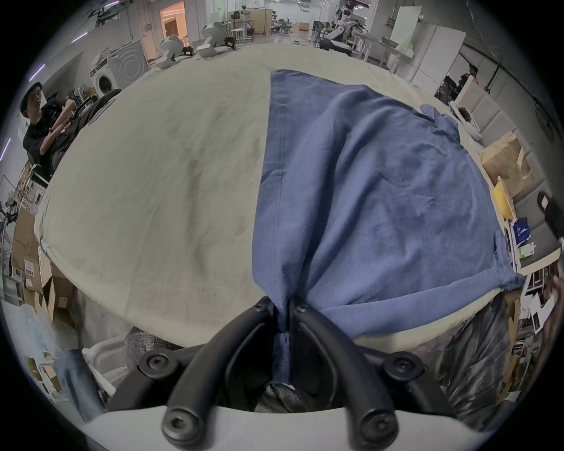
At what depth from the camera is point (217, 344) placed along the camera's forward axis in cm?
5.6

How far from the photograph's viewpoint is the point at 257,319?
80mm

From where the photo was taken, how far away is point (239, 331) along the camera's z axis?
2.66 inches

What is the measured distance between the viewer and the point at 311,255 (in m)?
0.139

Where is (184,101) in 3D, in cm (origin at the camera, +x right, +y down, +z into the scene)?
(-17.4, -22.4, 20.8)

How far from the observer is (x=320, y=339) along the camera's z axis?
63 millimetres

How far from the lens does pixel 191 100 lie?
20.7 cm

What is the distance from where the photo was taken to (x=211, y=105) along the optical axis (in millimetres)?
197

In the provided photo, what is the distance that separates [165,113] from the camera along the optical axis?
19.8 cm

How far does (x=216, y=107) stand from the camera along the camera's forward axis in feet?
0.639
